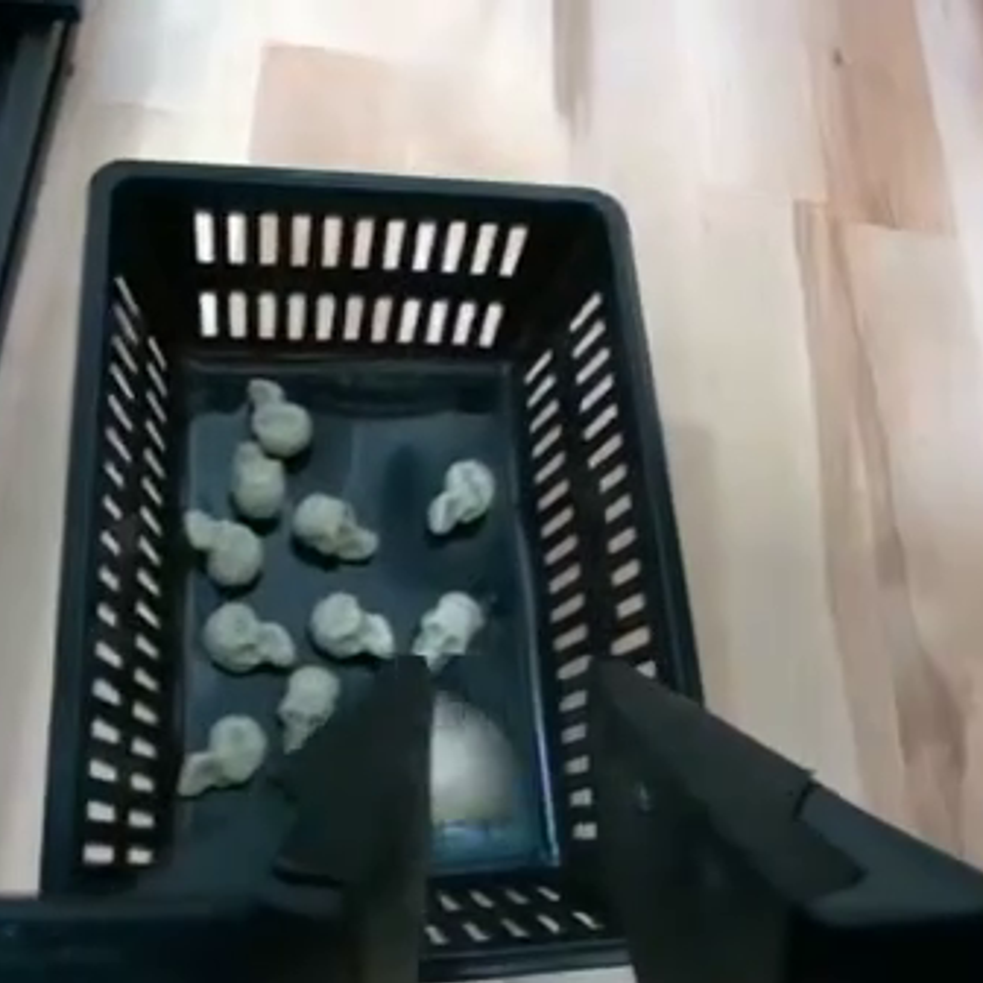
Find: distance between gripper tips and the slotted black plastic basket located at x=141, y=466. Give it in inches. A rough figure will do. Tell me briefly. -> The gap is 5 inches.
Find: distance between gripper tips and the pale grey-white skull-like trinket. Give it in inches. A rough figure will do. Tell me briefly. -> The gap is 4 inches.
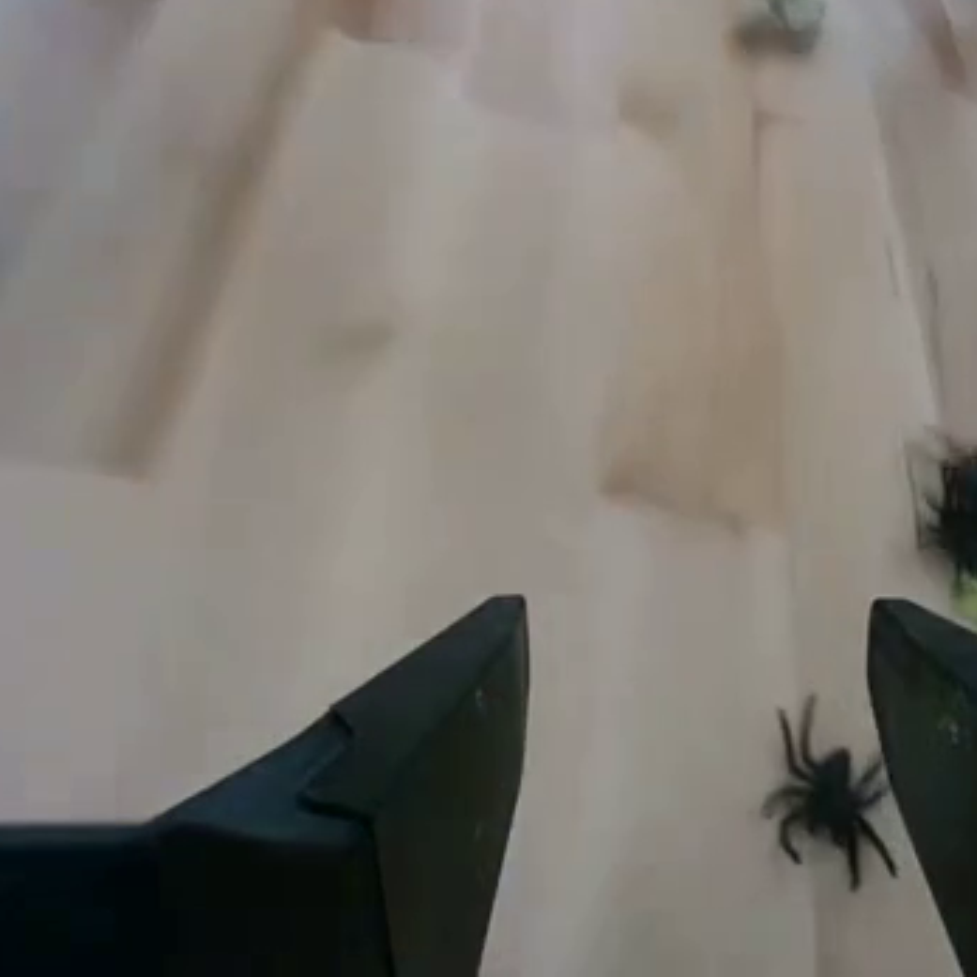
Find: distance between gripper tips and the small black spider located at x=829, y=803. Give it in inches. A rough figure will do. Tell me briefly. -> The gap is 3 inches.
